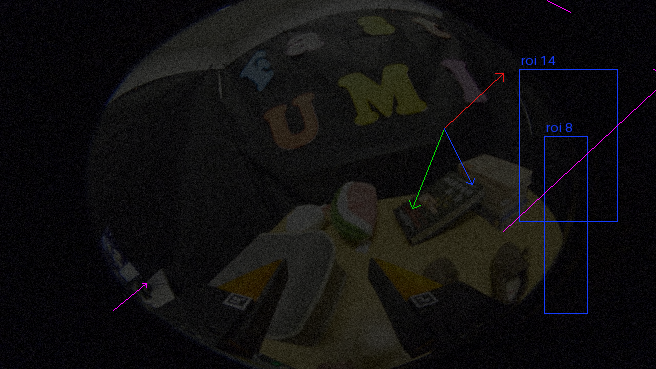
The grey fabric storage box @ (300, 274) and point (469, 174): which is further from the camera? point (469, 174)
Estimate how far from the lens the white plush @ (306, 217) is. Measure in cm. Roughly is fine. 56
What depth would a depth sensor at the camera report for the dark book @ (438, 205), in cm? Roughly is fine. 40
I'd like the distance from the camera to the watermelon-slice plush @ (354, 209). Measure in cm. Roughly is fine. 47
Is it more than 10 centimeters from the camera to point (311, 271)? yes
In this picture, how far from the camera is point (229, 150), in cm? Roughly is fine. 89
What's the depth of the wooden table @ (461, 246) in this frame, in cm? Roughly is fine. 30
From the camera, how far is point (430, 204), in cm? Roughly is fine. 43
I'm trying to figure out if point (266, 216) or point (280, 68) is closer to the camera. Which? point (280, 68)
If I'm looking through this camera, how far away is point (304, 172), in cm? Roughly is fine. 88
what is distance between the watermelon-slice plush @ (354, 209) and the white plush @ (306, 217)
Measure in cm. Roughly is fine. 19
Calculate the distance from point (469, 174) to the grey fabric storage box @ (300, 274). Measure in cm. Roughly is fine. 59
